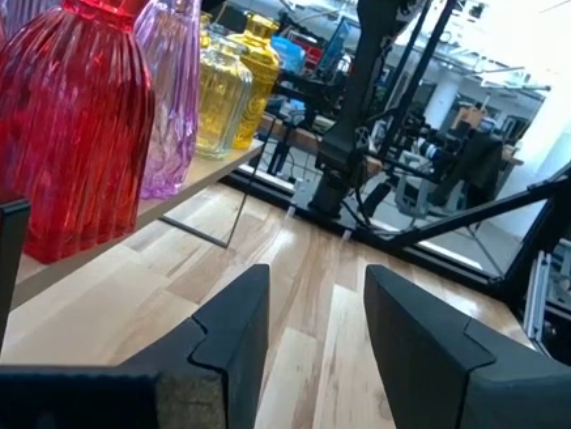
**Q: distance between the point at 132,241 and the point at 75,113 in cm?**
35.2

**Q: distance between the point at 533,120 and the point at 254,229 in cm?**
446.0

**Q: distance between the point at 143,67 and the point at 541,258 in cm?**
74.1

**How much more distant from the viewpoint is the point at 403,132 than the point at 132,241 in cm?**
202.6

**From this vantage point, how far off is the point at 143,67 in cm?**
17.2

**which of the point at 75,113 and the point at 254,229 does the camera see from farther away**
point at 254,229

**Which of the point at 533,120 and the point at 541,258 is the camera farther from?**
point at 533,120

